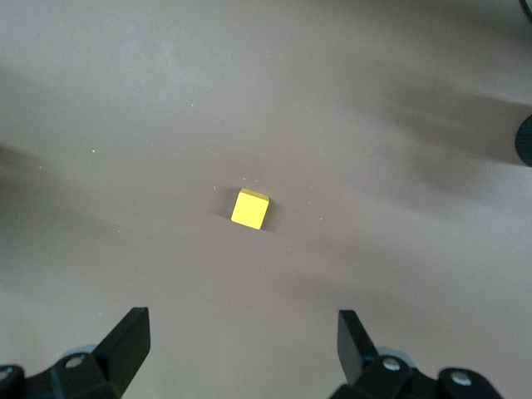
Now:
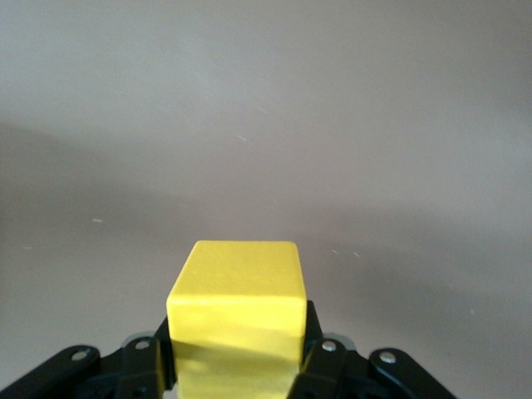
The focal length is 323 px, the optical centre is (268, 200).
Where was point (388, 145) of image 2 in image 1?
[277, 119]
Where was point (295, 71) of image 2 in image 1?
[227, 72]
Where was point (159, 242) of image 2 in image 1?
[137, 169]
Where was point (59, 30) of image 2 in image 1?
[83, 29]
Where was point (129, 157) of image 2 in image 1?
[122, 114]
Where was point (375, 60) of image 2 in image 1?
[272, 71]
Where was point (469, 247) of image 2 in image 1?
[319, 182]
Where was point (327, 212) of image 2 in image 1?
[241, 156]
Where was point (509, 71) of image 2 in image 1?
[341, 85]
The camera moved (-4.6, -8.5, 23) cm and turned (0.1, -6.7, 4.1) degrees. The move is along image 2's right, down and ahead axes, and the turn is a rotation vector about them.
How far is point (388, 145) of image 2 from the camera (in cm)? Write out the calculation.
In image 1: (277, 119)
Lens distortion: small
Corrected for the turn = (277, 119) rotated by (-0.1, 6.7, -4.1) degrees = (309, 117)
Shift in x = 309 - 388 = -79 px
Pixels from centre = 309 - 268 = 41 px
Depth = (focal length · move right - pixels from centre · move ahead) / shift = (323 · (-4.6) - 41 · 23) / (-79) = (-1485.8 - 943) / (-79) = -2428.8 / (-79) = 30.7 cm
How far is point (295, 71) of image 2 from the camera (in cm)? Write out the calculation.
In image 1: (227, 72)
Lens distortion: small
Corrected for the turn = (227, 72) rotated by (-0.1, 6.7, -4.1) degrees = (256, 76)
Shift in x = 256 - 295 = -39 px
Pixels from centre = 256 - 268 = -12 px
Depth = (focal length · move right - pixels from centre · move ahead) / shift = (323 · (-4.6) - (-12) · 23) / (-39) = (-1485.8 - (-276)) / (-39) = -1209.8 / (-39) = 31.0 cm
